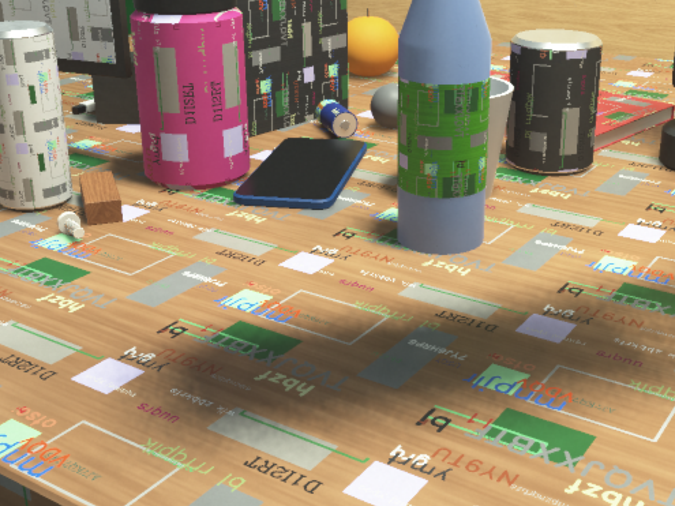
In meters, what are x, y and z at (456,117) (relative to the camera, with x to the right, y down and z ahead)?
(0.075, -0.085, 0.586)

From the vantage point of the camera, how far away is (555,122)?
0.745 m

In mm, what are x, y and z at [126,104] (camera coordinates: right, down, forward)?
(-206, -145, 924)

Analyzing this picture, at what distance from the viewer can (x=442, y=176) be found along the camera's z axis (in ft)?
1.972

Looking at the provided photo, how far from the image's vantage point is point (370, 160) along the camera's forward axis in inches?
32.08

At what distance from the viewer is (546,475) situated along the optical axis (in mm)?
404

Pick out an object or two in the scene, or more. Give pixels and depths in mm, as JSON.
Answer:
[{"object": "battery", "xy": [336, 119], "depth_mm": 867}, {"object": "can", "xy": [552, 101], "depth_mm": 739}, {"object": "bottle", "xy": [443, 89], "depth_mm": 578}]

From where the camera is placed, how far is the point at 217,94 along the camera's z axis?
721 millimetres

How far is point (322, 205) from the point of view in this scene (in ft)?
2.302

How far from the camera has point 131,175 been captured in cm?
78.7

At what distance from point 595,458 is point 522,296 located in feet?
0.534

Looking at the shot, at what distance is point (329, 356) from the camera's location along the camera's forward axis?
0.502m
